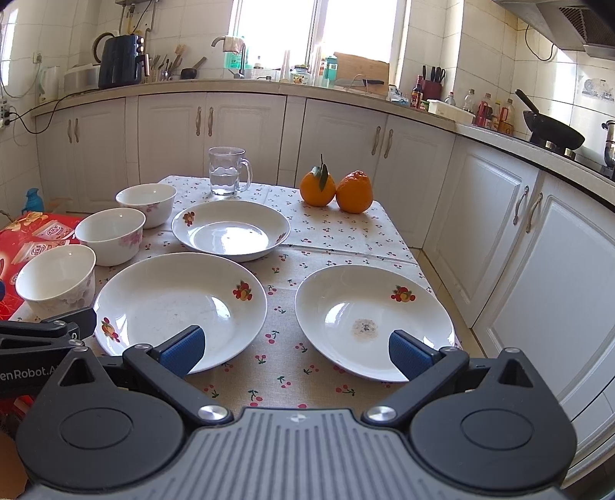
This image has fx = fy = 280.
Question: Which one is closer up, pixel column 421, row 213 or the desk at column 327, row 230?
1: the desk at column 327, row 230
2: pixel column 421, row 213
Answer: 1: the desk at column 327, row 230

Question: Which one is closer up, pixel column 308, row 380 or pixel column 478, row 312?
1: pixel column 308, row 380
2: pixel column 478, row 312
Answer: 1: pixel column 308, row 380

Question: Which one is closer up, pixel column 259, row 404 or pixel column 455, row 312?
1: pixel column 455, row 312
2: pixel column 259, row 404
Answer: 2: pixel column 259, row 404

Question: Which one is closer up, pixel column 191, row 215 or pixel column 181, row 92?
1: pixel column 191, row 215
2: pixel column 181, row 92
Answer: 1: pixel column 191, row 215

